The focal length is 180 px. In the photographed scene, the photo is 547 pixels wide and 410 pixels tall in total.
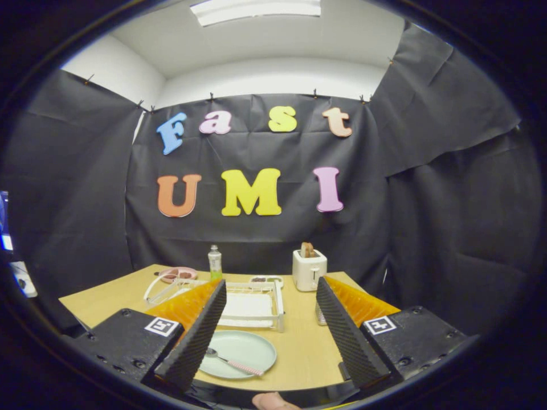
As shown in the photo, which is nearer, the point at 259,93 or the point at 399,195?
the point at 399,195

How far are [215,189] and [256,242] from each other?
42.6cm

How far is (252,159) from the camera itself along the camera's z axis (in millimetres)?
1072

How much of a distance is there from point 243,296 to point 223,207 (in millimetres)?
598

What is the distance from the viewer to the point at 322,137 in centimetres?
109.2

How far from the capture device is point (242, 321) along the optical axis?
1.317 feet

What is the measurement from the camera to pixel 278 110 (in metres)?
1.127

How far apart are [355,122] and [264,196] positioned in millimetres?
904

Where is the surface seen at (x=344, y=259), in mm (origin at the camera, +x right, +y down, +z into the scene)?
(431, 376, 1011)

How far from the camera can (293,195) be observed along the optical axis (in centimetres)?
105.9

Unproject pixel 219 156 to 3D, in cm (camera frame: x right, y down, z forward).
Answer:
(-33.5, -34.3, 106.6)

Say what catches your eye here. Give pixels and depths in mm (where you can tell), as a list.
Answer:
- small mesh metal basket (320, 314)
- pale wooden desk (302, 347)
- round pale green plate (245, 348)
- white toaster (309, 269): 673 mm
- pink plate (179, 272): 772 mm
- white wire dish rack (250, 304)

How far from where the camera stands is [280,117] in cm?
112.1

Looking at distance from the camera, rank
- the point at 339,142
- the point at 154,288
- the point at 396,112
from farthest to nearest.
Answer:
the point at 339,142 → the point at 396,112 → the point at 154,288

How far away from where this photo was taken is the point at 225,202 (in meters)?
1.035

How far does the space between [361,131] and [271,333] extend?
1.365m

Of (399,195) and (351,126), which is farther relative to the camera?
(351,126)

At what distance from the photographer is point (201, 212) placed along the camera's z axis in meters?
1.017
